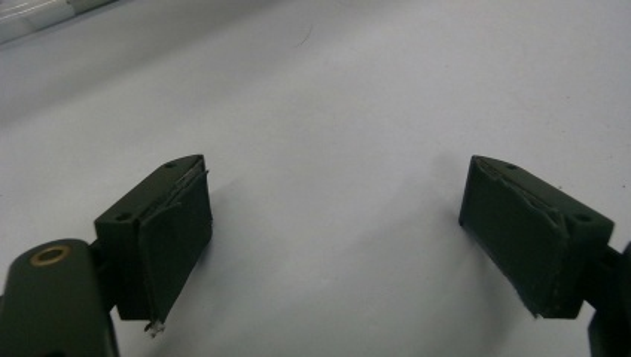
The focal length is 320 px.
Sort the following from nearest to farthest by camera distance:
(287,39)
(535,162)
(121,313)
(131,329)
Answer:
(121,313), (131,329), (535,162), (287,39)

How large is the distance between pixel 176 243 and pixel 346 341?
5.3cm

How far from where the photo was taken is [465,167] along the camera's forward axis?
0.11 metres

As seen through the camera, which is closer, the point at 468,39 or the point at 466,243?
the point at 466,243

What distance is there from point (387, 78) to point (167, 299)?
109 millimetres

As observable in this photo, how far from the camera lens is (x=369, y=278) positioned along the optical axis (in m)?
0.10

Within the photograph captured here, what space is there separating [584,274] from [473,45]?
11.1 centimetres

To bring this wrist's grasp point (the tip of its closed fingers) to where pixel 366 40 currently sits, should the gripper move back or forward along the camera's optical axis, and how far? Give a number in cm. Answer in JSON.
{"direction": "forward", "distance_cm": 2.6}

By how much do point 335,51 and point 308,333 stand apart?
0.11m

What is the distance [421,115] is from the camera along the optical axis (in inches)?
4.81

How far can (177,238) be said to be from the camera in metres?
0.07

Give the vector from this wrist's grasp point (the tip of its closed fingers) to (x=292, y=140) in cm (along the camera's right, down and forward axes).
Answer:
(-1.8, -1.6, 0.5)

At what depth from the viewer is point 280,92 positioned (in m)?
0.12

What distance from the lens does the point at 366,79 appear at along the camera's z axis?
129 millimetres

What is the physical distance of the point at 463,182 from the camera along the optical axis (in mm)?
111

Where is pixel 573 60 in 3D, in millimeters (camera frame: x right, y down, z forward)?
(109, -50, 135)

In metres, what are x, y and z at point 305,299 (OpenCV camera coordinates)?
(-0.003, 0.035, 0.094)

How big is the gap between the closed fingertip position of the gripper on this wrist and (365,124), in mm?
25

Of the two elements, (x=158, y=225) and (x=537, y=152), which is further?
(x=537, y=152)

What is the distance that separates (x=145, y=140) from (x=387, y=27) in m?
0.11

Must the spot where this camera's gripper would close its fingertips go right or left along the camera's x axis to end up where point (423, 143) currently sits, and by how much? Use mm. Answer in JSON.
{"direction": "right", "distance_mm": 29}

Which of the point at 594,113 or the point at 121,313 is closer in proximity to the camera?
the point at 121,313

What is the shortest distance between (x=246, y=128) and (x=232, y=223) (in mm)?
36

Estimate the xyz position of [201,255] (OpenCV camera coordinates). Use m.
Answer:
(-0.035, 0.023, 0.099)

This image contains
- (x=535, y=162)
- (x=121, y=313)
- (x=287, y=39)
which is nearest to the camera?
(x=121, y=313)

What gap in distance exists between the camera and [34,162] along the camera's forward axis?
111 millimetres

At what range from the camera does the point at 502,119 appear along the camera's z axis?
0.400 feet
